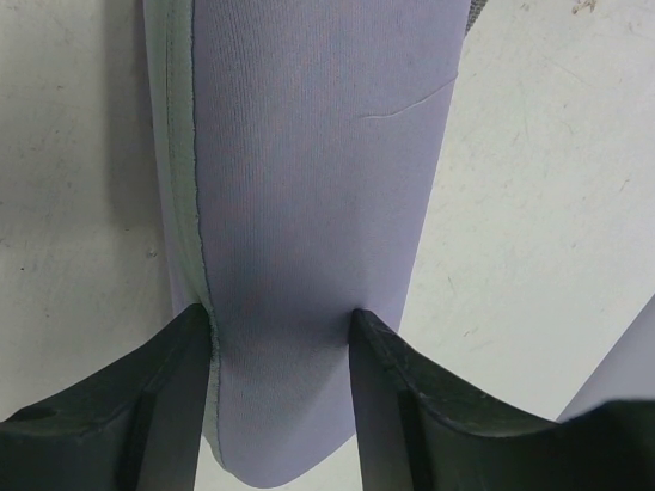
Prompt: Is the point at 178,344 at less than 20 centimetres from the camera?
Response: Yes.

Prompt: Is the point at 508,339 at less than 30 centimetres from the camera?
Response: No.

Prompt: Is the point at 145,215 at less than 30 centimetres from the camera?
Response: Yes.

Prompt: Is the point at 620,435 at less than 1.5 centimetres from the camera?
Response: No.

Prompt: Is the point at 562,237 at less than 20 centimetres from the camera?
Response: No.

